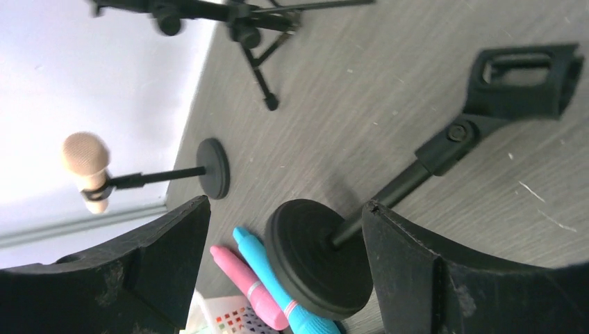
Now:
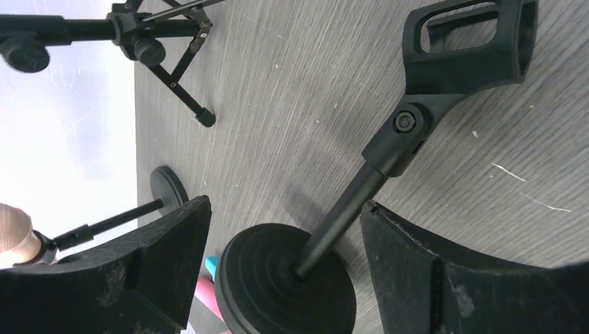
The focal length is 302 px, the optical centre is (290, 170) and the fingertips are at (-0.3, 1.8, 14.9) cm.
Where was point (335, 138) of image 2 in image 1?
[387, 140]
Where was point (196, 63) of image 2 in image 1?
[276, 54]
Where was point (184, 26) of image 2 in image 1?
[278, 22]
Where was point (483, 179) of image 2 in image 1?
[508, 194]
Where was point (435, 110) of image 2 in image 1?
[483, 129]
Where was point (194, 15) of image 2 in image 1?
[289, 14]
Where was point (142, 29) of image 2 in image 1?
[248, 18]
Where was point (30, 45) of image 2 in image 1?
[175, 15]
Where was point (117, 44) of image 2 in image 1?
[227, 26]
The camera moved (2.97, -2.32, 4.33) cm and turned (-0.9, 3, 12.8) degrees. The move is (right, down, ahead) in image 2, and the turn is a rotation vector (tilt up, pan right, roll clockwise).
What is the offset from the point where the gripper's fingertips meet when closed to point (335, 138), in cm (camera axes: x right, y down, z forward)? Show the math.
Match in image 1: (387, 140)
Lens distortion: small
With the camera's turn undone = (387, 140) rotated by (0.9, -3, -12.8) degrees = (361, 117)
Shift in x = 361 - 335 = 26 px
Pixels from centre = 361 - 290 = 71 px
Depth = (focal length * move right - pixels from centre * move ahead) / shift = (302 * 2.97 - 71 * 4.33) / 26 = (896.94 - 307.43) / 26 = 589.51 / 26 = 22.7 cm
Right of the camera = (x - centre x) * depth / focal length = (335 - 290) * 22.7 / 302 = 3.4 cm
Down from the camera = (y - centre y) * depth / focal length = (138 - 170) * 22.7 / 302 = -2.4 cm
Offset = (right, down, depth) - fingertips = (3.4, -2.4, 22.7) - (-0.3, 1.8, 14.9) = (3.7, -4.2, 7.8) cm
Would the fingertips close on that exact spot? no
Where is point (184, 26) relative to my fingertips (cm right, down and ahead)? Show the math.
Match in image 1: (278, 22)
Lens distortion: small
With the camera's turn undone = (278, 22) rotated by (0.9, -3, -12.8) degrees = (229, 23)
Shift in x = 229 - 184 = 45 px
Pixels from centre = 229 - 290 = -61 px
Depth = (focal length * move right - pixels from centre * move ahead) / shift = (302 * 2.97 - (-61) * 4.33) / 45 = (896.94 - (-264.13)) / 45 = 1161.07 / 45 = 25.8 cm
Right of the camera: about -9.2 cm
Down from the camera: about -12.4 cm
Offset = (right, down, depth) - fingertips = (-9.2, -12.4, 25.8) - (-0.3, 1.8, 14.9) = (-8.9, -14.2, 10.9) cm
Would the fingertips close on that exact spot? no
